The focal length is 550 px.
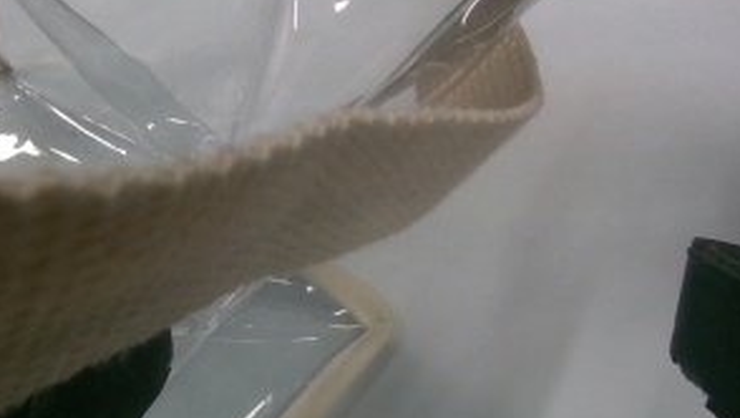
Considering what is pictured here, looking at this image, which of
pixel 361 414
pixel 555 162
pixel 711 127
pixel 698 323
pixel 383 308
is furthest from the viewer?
pixel 711 127

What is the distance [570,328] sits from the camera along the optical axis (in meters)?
0.189

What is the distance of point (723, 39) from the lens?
0.373 meters

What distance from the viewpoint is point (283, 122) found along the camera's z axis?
0.268 m

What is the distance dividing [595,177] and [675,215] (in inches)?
1.46

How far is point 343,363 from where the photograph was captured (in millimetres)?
160

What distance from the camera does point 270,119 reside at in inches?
10.55

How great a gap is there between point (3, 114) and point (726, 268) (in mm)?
281

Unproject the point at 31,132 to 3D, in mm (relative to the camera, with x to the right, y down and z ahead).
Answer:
(-150, -34, 240)

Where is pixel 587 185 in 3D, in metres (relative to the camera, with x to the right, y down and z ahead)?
(0.098, -0.011, 0.248)

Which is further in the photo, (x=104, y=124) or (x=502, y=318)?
(x=104, y=124)

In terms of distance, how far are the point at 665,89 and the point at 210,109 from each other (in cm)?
25.4

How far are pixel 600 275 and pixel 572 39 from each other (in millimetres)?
201

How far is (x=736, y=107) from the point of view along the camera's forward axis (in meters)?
0.310

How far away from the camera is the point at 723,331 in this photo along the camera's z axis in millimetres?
76

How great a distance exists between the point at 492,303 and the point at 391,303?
36 mm

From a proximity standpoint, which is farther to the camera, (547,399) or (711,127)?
(711,127)

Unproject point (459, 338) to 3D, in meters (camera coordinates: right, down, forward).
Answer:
(0.030, 0.043, 0.181)

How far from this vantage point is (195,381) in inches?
6.19

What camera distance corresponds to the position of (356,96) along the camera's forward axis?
11.40 inches

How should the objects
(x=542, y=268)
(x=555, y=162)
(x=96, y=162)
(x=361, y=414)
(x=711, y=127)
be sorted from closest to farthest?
(x=361, y=414) < (x=542, y=268) < (x=96, y=162) < (x=555, y=162) < (x=711, y=127)
